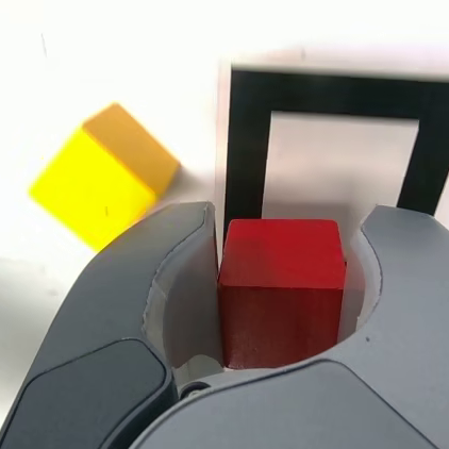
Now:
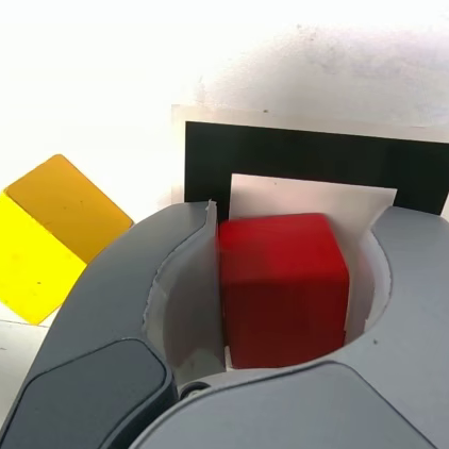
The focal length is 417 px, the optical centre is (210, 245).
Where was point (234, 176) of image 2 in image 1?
[272, 118]
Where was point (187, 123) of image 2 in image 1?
[233, 71]
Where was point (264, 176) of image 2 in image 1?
[299, 117]
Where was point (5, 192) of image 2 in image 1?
[82, 126]
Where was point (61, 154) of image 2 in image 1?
[117, 104]
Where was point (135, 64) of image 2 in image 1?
[187, 18]
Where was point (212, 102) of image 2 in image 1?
[254, 51]
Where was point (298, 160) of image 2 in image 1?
[329, 101]
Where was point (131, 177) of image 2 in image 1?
[180, 123]
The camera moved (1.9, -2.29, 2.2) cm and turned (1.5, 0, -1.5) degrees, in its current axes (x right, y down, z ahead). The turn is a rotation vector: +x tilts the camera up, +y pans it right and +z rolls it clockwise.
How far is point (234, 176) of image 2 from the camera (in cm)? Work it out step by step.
Same point in image 1: (272, 118)
Lens distortion: small
With the camera's turn undone = (272, 118) rotated by (-1.5, 0, 1.5) degrees = (275, 131)
Disparity in y = 131 - 176 = -45 px
Pixels from centre = 131 - 245 = -114 px
Depth = (focal length * move down - pixels from centre * move ahead) / disparity = (417 * (-2.29) - (-114) * 2.2) / (-45) = (-954.93 - (-250.8)) / (-45) = -704.13 / (-45) = 15.6 cm
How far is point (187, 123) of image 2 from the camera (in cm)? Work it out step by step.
Same point in image 1: (233, 71)
Lens distortion: small
With the camera's turn undone = (233, 71) rotated by (-1.5, 0, 1.5) degrees = (237, 84)
Disparity in x = 237 - 187 = 50 px
Pixels from centre = 237 - 210 = 27 px
Depth = (focal length * move right - pixels from centre * move ahead) / disparity = (417 * 1.9 - 27 * 2.2) / 50 = (792.3 - 59.4) / 50 = 732.9 / 50 = 14.7 cm
